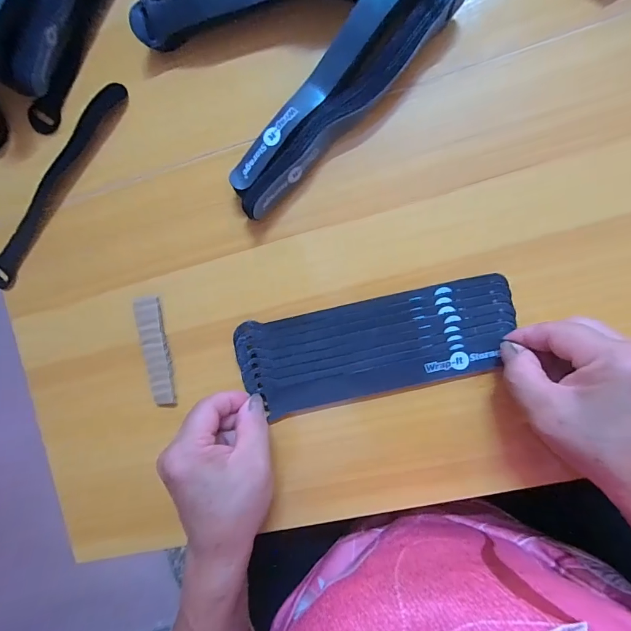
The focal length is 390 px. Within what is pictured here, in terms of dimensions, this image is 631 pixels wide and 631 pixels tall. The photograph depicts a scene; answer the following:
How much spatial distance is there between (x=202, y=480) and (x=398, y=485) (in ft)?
0.518

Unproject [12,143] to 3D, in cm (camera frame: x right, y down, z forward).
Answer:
(-25.1, -14.2, 31.9)

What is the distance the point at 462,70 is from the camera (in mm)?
276

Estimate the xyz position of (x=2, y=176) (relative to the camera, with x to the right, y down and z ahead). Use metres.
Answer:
(-0.266, -0.118, 0.327)

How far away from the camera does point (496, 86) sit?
269mm

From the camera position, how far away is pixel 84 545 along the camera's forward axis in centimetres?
33.7

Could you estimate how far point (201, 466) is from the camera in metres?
0.242

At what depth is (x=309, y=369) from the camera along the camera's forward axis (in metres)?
0.300

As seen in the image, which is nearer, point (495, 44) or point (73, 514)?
point (495, 44)

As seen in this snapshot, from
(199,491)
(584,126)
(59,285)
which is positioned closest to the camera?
(199,491)

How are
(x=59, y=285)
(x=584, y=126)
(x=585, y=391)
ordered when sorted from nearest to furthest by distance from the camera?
1. (x=585, y=391)
2. (x=584, y=126)
3. (x=59, y=285)

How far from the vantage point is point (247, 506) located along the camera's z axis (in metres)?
0.247

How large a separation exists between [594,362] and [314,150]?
0.220 metres

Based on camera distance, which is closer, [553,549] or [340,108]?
[340,108]

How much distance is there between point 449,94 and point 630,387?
8.66 inches

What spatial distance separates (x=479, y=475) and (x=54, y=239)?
39.0 centimetres

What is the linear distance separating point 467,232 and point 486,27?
0.460ft

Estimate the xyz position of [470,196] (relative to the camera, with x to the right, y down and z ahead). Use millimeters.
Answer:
(110, -85, 277)

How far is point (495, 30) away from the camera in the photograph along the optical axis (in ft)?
0.883

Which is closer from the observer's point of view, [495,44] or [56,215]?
[495,44]

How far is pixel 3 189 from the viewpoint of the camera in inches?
13.01

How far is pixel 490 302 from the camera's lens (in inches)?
10.72

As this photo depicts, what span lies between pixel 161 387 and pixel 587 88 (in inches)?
14.65
